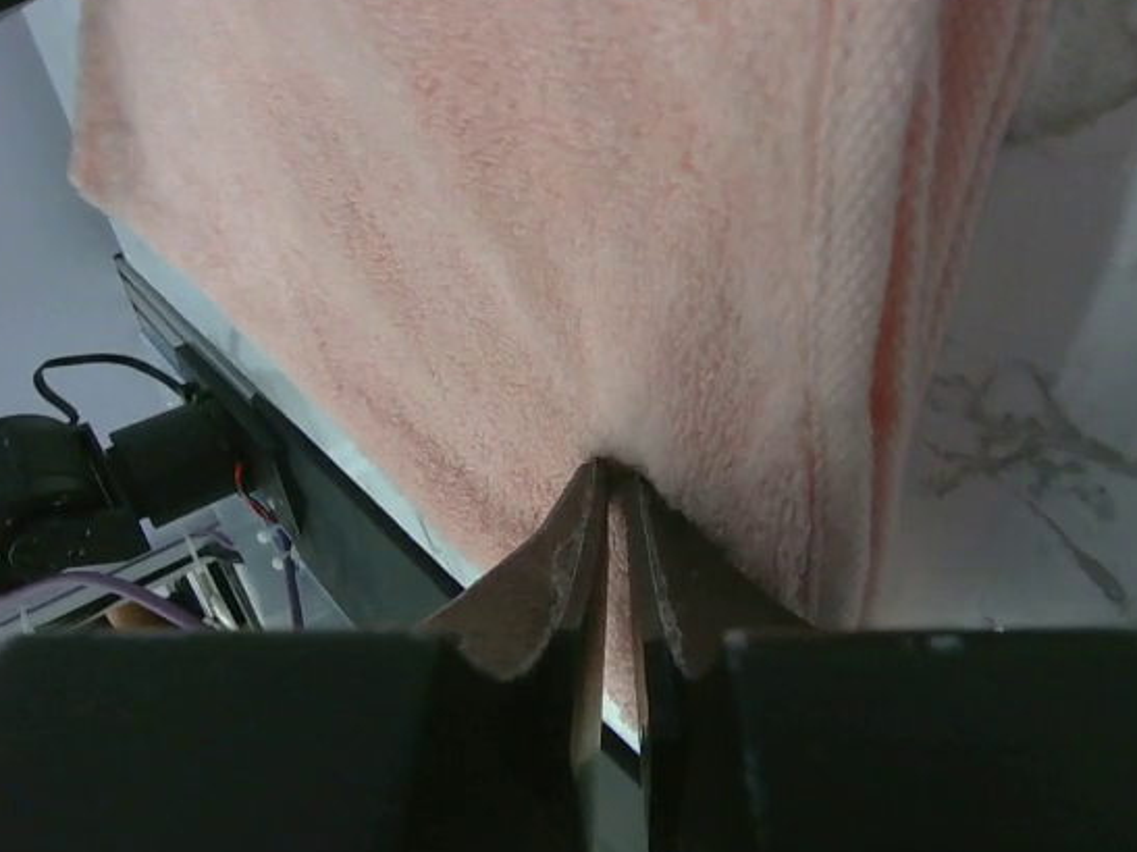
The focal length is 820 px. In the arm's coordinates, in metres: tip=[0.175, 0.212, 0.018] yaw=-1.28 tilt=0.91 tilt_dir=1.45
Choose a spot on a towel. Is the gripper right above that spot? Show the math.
Towel: at (564, 165)
Going straight down, the gripper lands at: (629, 476)
Gap right in the picture ≈ -0.015 m
Gap up in the picture ≈ 0.056 m
Picture right, in the arm's axes = (cos(yaw), sin(yaw)) = (cos(-1.28), sin(-1.28)) = (0.287, -0.958)
Picture up, in the arm's axes = (-sin(yaw), cos(yaw)) = (0.958, 0.287)
Move = gap right × picture right + gap up × picture up = -0.015 × (0.287, -0.958) + 0.056 × (0.958, 0.287) = (0.049, 0.030) m
Target = tip + move = (0.175, 0.212) + (0.049, 0.030) = (0.224, 0.242) m
Length of the move = √(0.049² + 0.030²) = 0.057 m
Lined up (within 0.02 m)? 0.057 ≥ 0.02, so no
